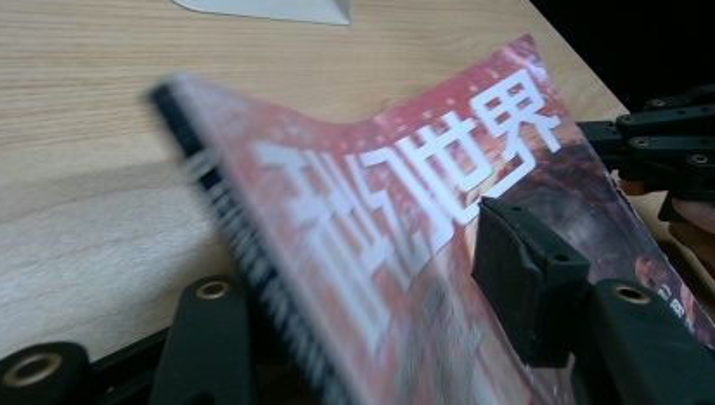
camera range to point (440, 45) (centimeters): 23.3
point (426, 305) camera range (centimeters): 9.5
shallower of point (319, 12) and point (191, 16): point (191, 16)
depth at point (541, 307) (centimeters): 7.0
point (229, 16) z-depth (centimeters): 14.8
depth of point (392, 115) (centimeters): 15.7
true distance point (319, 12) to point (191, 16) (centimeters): 6.4
